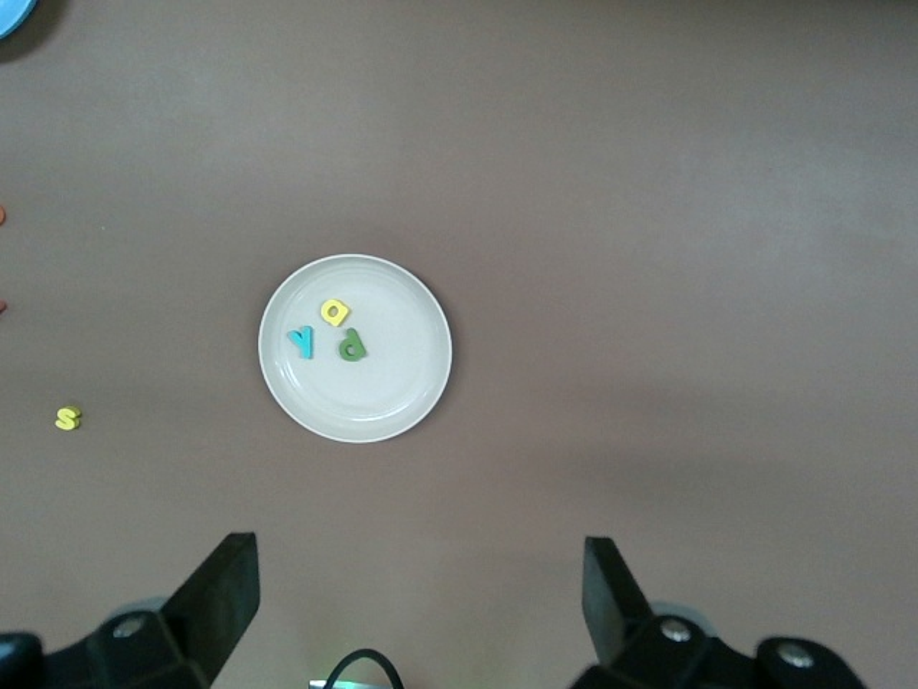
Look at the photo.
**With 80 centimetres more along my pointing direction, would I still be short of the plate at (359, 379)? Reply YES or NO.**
NO

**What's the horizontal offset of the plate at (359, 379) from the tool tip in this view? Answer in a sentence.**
For the fingers to line up with the plate at (359, 379), the hand should shift 9.6 centimetres left.

